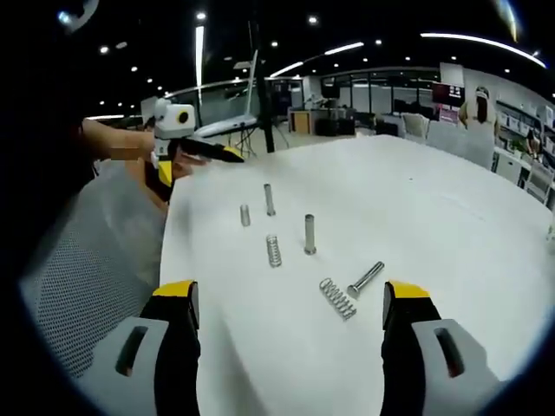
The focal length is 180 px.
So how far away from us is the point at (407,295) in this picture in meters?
0.10 metres
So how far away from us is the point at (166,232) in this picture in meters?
0.31 metres
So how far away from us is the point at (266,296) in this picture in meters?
0.19 metres
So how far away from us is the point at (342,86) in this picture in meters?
4.77 metres
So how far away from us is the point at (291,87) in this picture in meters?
5.11 metres
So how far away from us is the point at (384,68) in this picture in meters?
3.59 metres
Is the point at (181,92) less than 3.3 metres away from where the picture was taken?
No
